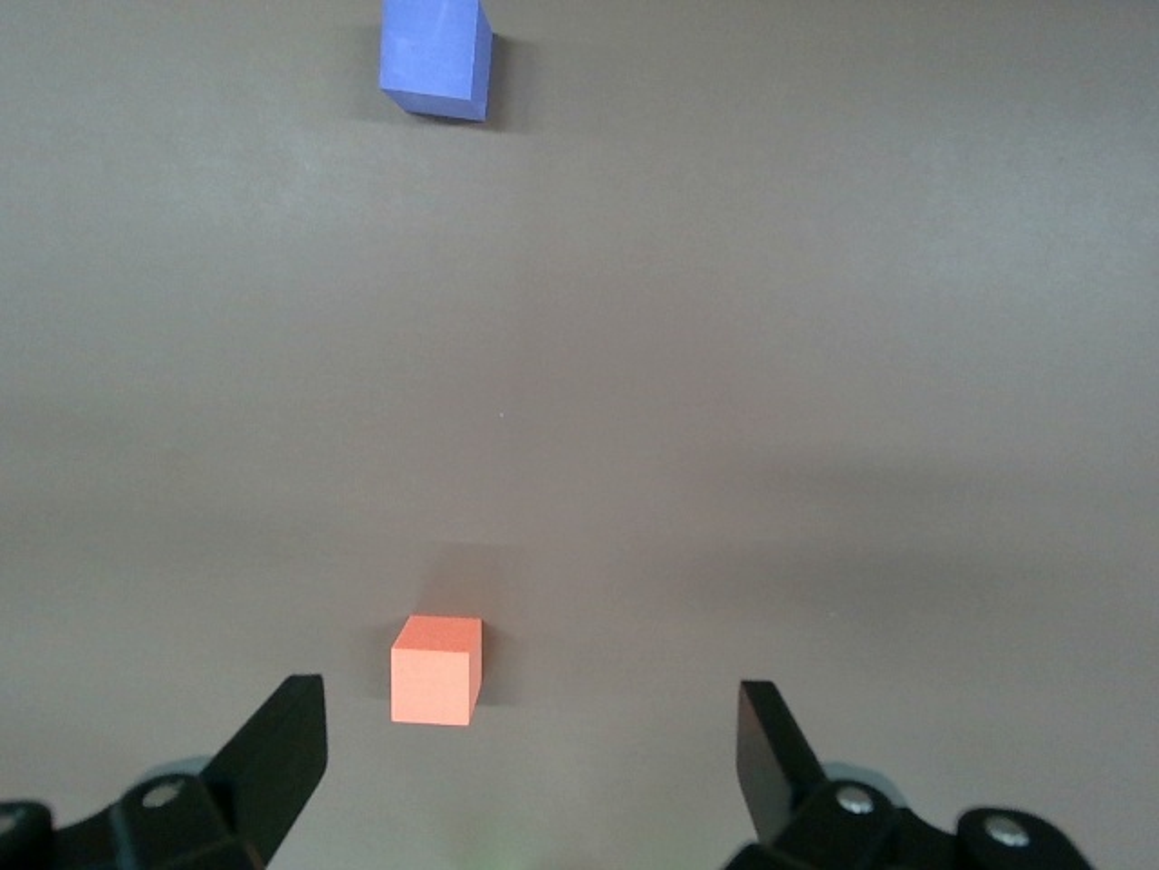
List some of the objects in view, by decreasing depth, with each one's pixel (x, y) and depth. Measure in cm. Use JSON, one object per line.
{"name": "orange cube", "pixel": [435, 660], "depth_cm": 53.1}
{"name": "blue cube", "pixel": [435, 55], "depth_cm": 43.9}

